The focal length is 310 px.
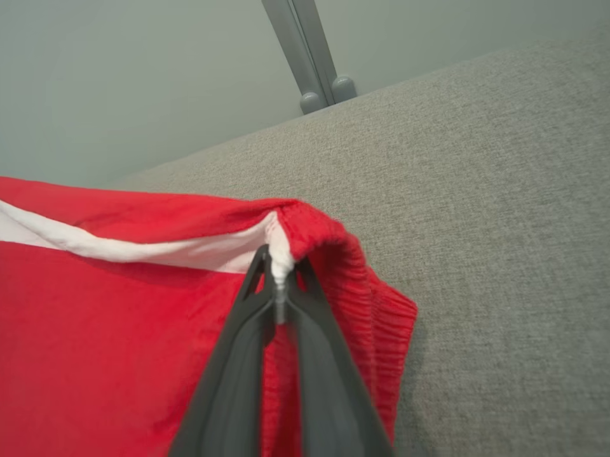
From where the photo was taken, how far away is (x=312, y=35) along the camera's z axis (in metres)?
0.481

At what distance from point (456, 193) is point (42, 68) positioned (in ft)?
2.187

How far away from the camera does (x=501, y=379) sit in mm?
120

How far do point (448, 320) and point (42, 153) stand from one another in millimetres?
816

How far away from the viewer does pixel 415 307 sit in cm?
13.8

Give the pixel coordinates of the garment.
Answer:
(104,317)

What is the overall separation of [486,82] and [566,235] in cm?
13.4

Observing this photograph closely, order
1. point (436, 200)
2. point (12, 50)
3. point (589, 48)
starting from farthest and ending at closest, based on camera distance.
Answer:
point (12, 50)
point (589, 48)
point (436, 200)

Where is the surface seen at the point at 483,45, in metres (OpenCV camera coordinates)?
(0.269, -0.277, 0.493)

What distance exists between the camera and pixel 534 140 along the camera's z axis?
180 millimetres

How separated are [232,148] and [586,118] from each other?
0.828ft

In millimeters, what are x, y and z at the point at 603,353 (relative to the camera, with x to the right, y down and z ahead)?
(104, 44, 116)

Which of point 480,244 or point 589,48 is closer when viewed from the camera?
point 480,244

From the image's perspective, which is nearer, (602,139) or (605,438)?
(605,438)

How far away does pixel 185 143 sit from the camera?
61.1 centimetres

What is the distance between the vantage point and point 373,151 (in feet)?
0.718

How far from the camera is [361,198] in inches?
7.61

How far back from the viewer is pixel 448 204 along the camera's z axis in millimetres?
171
